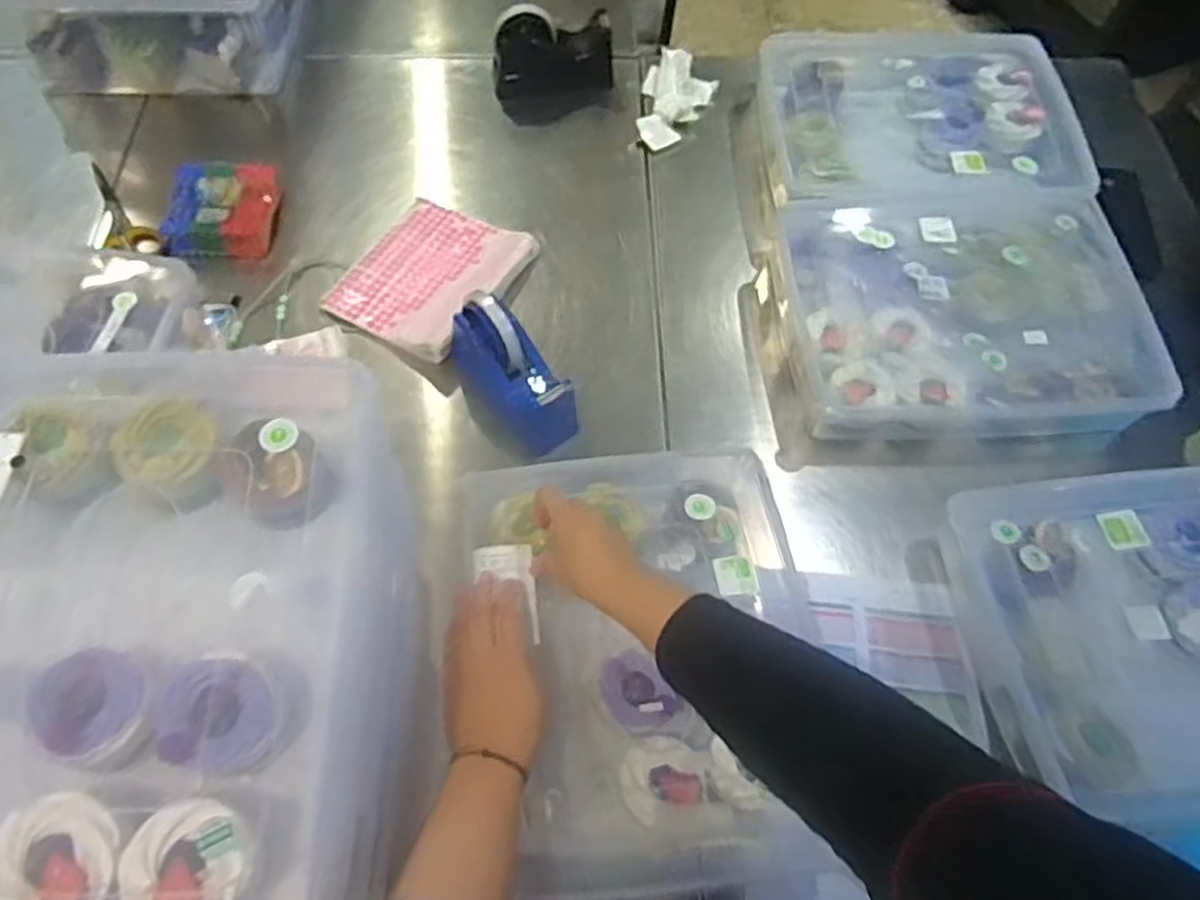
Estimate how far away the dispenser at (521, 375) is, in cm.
79.1
